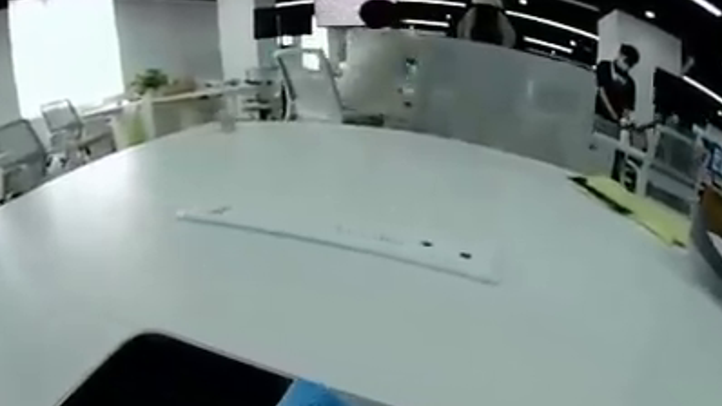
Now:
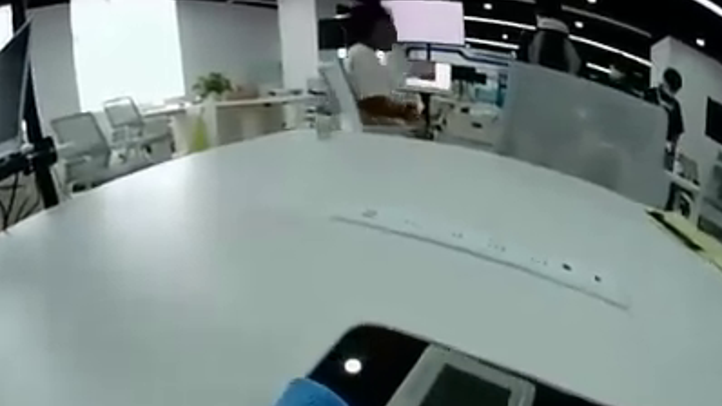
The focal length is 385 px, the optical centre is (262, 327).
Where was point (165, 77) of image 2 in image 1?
[104, 76]
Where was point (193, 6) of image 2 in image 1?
[131, 3]
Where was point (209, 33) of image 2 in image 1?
[148, 29]
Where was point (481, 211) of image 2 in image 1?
[358, 194]
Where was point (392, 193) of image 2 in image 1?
[265, 185]
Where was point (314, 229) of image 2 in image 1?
[165, 235]
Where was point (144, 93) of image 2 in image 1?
[82, 95]
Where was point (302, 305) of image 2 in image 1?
[117, 318]
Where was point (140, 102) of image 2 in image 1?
[79, 104]
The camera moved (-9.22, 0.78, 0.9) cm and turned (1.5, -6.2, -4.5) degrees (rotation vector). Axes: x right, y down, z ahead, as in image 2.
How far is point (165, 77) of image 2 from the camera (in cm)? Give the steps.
In image 1: (104, 76)
Lens distortion: too large to triangulate
Estimated depth: about 457.9 cm
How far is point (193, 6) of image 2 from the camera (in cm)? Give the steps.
In image 1: (131, 3)
Lens distortion: too large to triangulate
Estimated depth: about 432.4 cm
